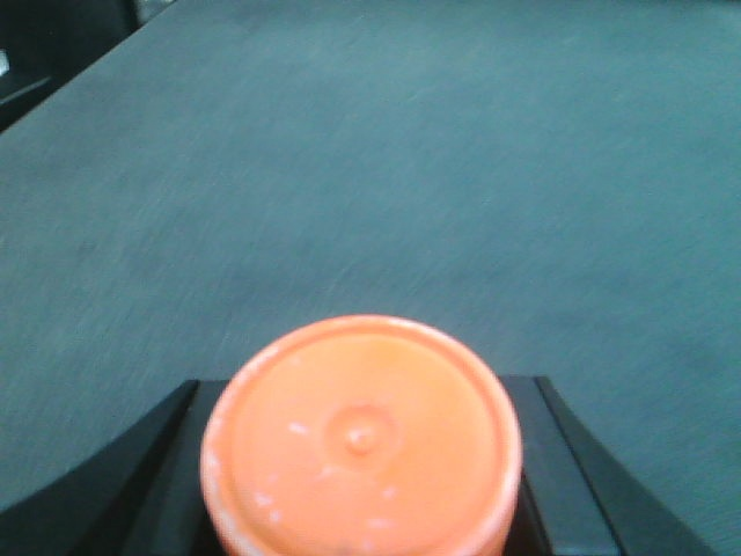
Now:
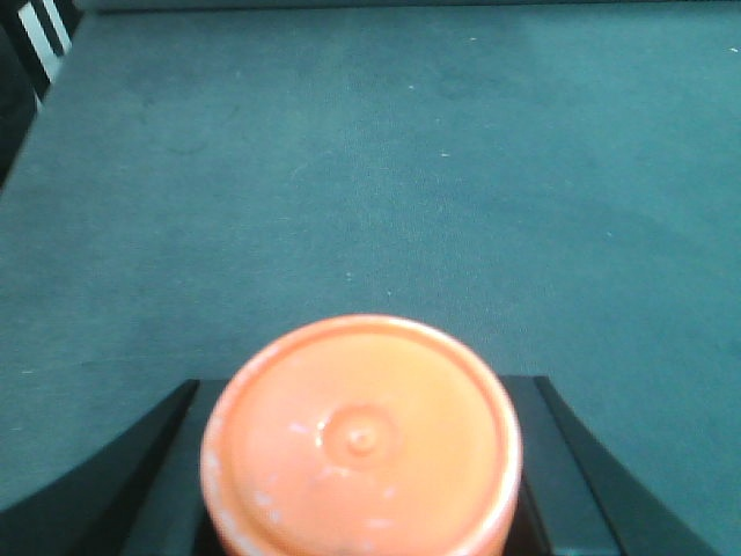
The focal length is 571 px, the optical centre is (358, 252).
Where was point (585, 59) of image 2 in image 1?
[699, 39]
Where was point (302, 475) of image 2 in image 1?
moved
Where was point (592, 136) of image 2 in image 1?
[726, 99]
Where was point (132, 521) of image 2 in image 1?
on the gripper
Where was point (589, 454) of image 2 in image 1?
on the gripper
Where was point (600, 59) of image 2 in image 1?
[718, 41]
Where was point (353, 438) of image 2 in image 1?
moved
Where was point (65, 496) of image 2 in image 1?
on the gripper
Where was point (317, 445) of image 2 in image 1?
moved
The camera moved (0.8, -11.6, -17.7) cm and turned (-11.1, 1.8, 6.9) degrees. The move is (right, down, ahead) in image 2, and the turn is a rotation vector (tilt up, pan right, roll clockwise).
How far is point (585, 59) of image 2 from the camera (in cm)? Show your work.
Same point in image 1: (699, 39)
Lens distortion: small
With the camera's turn undone = (699, 39) rotated by (11.1, -1.8, -6.9) degrees = (672, -137)
Shift in y = -137 - 59 = -196 px
Pixels from centre = -137 - 252 = -389 px
Depth = (focal length × move down - pixels from centre × move ahead) / shift = (571 × (-11.6) - (-389) × (-17.7)) / (-196) = (-6623.6 - 6885.3) / (-196) = -13508.9 / (-196) = 68.9 cm
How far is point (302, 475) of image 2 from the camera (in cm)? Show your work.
Same point in image 1: it moved, so can't triangulate
Estimated depth ≈ 8.1 cm
